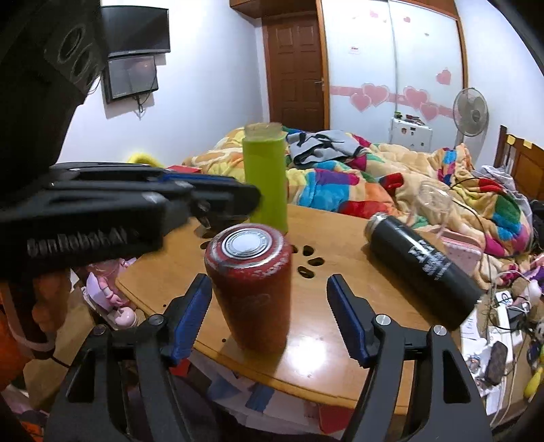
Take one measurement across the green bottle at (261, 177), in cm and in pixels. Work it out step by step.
Real size ~ 5.9 cm
Edges: (245, 178), (286, 177)
Size in the image = sqrt((286 - 245)**2 + (178 - 177)**2) = 41 px
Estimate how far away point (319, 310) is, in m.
0.232
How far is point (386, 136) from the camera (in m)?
1.788
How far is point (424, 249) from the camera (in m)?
0.213
